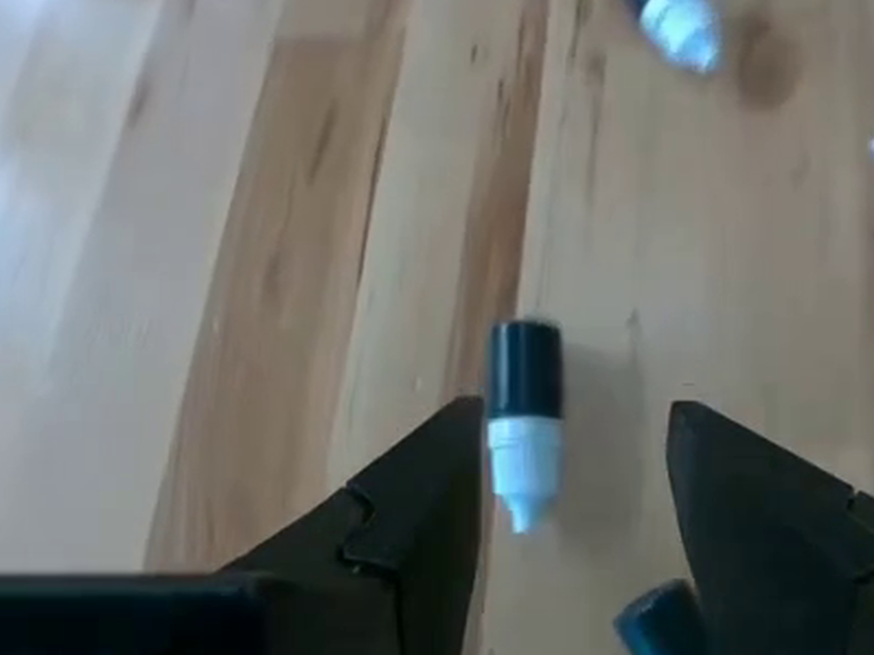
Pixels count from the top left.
how much further does the gripper need to advance to be level with the white cap at (x=524, y=461)
Options: 0.046m | 0.022m | 0.032m | 0.016m
-> 0.046m
The white cap at (x=524, y=461) — how much sideways and how much up or down to line up?
Options: 0.010m left, 0.033m down | 0.010m left, 0.033m up
-> 0.010m left, 0.033m down
